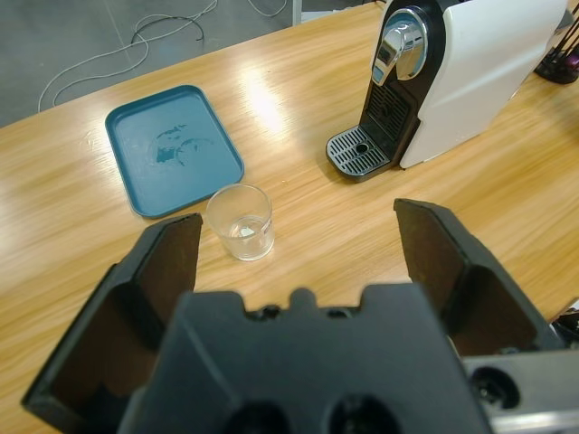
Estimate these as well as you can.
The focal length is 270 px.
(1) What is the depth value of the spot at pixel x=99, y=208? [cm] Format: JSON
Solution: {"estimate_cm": 39.2}
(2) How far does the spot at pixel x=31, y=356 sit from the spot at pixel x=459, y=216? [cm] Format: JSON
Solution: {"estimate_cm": 58.6}
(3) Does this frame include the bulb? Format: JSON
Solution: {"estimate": false}
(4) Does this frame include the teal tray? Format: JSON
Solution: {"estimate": true}
